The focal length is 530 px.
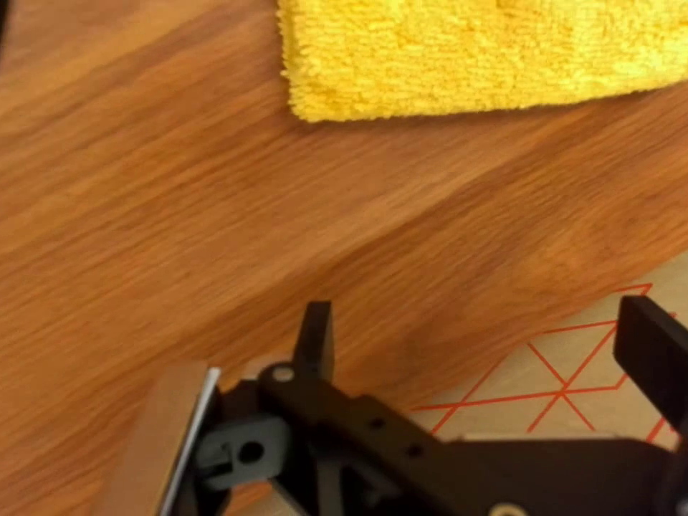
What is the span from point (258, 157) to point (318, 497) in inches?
5.36

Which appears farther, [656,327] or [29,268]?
[29,268]

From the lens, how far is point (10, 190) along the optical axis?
18.9 centimetres

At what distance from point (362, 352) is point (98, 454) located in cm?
12.1

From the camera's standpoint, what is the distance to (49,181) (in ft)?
0.627

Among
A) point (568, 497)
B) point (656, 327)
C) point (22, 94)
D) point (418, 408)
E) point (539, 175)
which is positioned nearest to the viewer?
point (568, 497)

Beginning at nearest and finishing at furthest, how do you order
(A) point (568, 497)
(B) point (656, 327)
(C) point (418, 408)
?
(A) point (568, 497)
(B) point (656, 327)
(C) point (418, 408)

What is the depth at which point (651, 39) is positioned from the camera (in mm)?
211

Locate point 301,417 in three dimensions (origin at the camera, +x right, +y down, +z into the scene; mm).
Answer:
(-8, 30, 100)

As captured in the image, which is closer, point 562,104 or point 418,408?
point 562,104

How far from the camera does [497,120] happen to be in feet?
0.721

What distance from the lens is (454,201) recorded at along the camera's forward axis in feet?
0.750

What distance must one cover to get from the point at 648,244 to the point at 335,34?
19.4 cm

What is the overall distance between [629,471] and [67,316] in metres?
0.199

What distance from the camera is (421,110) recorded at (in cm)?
20.3

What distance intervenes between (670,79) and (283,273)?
0.617 ft

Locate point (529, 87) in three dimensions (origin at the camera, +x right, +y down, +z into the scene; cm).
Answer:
(7.5, -6.9, 20.8)

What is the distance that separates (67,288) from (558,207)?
0.693ft

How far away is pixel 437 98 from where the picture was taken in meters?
0.202

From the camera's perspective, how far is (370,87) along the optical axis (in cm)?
19.6

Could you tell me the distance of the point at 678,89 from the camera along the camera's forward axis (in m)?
0.235

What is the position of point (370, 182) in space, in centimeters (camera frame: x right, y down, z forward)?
(1.1, -3.1, 21.7)

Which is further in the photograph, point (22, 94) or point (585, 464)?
point (22, 94)
